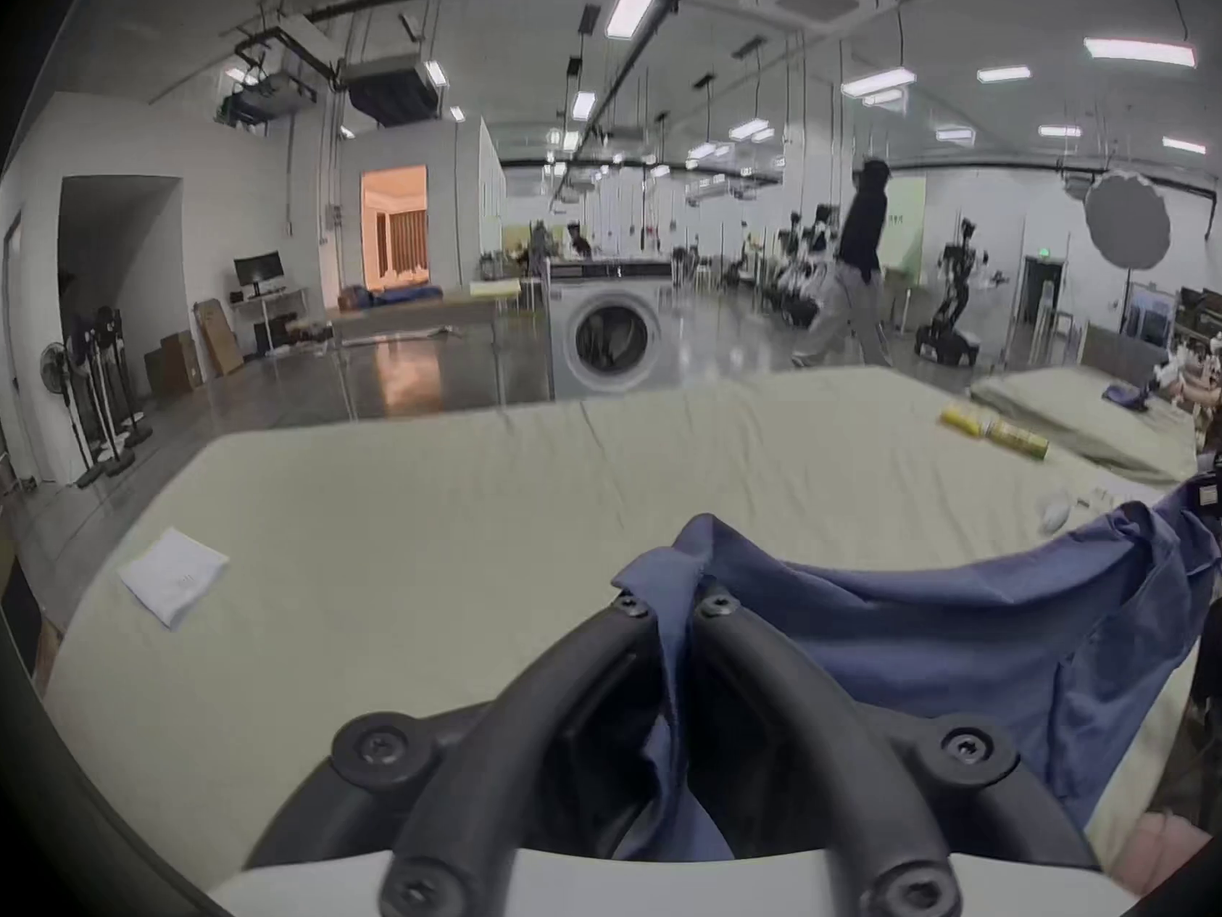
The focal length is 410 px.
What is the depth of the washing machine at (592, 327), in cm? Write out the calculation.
Actual size ≈ 56.6 cm
Opposite edges: (548, 330), (667, 322)
Size in pixels = sqrt((667 - 548)^2 + (330 - 322)^2) = 119 px
Depth = focal length * actual size / size in pixels = 410 * 56.6 / 119 = 195.0 cm
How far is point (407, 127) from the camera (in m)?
4.505
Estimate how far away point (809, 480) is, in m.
0.627
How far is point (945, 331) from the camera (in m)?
3.632
